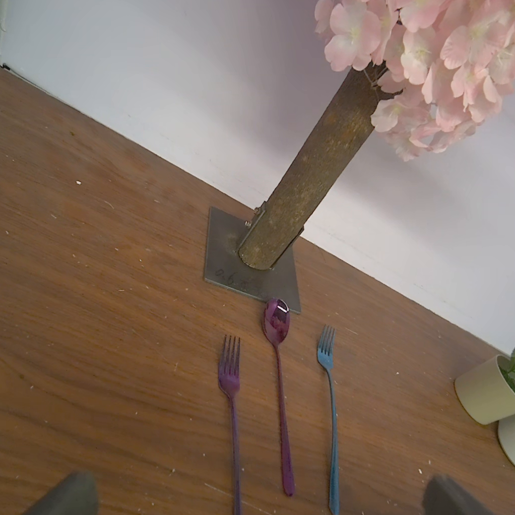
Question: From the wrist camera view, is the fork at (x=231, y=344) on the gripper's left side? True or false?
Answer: True.

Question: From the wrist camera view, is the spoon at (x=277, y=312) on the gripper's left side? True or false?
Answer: False.

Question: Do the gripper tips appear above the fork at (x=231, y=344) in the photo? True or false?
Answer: False.

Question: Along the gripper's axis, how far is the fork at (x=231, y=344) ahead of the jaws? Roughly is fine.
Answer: Close to 27 cm.

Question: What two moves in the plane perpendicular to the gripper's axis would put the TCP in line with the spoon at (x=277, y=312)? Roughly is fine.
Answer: It's 3 cm right and 14 cm down in the gripper's frame.

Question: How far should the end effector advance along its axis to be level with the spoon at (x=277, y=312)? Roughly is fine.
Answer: Around 33 cm forward.

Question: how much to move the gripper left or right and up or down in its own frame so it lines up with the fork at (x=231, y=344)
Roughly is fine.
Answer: In the tool frame, pointing the fingers straight at the fork at (x=231, y=344) calls for a shift of 3 cm left and 15 cm down.

